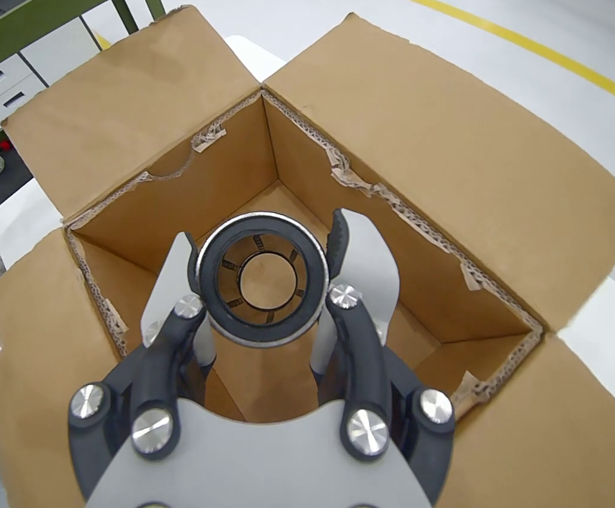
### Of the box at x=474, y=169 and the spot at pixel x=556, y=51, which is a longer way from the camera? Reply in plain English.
Depth comparison of the box at x=474, y=169 and the spot at pixel x=556, y=51: the farther is the spot at pixel x=556, y=51.

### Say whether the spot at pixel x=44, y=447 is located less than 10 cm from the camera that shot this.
no

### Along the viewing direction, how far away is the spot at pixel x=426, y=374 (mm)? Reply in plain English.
The distance from the camera to the spot at pixel x=426, y=374 is 279 mm.

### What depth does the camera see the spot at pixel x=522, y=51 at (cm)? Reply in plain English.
The spot at pixel x=522, y=51 is at a depth of 135.5 cm.

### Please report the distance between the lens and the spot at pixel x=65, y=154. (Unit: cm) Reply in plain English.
From where the picture was taken, the spot at pixel x=65, y=154 is about 22.2 cm away.

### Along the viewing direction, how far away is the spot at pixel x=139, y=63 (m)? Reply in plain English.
In camera coordinates, the spot at pixel x=139, y=63 has a depth of 0.238 m.

